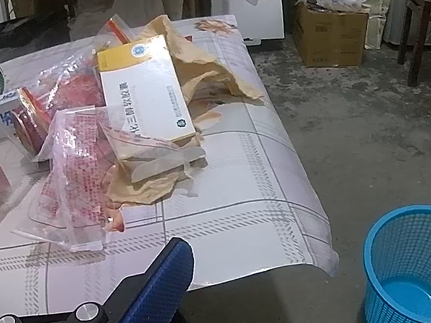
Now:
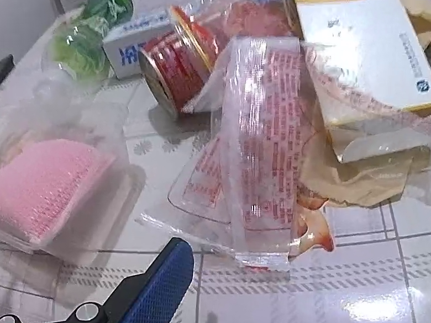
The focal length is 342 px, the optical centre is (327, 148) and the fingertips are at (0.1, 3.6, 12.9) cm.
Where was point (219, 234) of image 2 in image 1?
[59, 235]
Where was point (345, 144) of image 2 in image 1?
[133, 169]
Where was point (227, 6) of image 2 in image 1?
[54, 84]
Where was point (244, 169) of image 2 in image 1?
[68, 189]
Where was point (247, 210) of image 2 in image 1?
[73, 215]
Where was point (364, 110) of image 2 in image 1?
[141, 145]
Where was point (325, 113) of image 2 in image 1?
[116, 151]
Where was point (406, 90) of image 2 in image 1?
[170, 128]
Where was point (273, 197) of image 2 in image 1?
[87, 205]
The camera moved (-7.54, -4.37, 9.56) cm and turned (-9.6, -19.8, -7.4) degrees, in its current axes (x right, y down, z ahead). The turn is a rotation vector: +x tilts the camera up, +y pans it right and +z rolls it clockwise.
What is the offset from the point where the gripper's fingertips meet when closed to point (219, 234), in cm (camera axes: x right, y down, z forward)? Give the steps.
In image 1: (59, 235)
Lens distortion: too large to triangulate
Depth by eye ≈ 14.7 cm
Right of the camera ≈ -4.9 cm
Down from the camera ≈ 4.0 cm
Offset = (right, down, depth) − fingertips = (-4.9, 4.0, 14.7) − (0.1, 3.6, 12.9) = (-5.0, 0.4, 1.8) cm
Would closing now pinch that exact spot? no
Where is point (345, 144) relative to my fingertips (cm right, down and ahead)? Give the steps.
In image 1: (133, 169)
Lens distortion: too large to triangulate
Depth by eye ≈ 18.0 cm
Right of the camera = (x − centre x) × depth / focal length = (345 − 327) × 18.0 / 342 = 0.9 cm
Down from the camera = (y − centre y) × depth / focal length = (144 − 148) × 18.0 / 342 = -0.2 cm
Offset = (right, down, depth) − fingertips = (0.9, -0.2, 18.0) − (0.1, 3.6, 12.9) = (0.8, -3.8, 5.1) cm
Would closing now pinch that exact spot? no
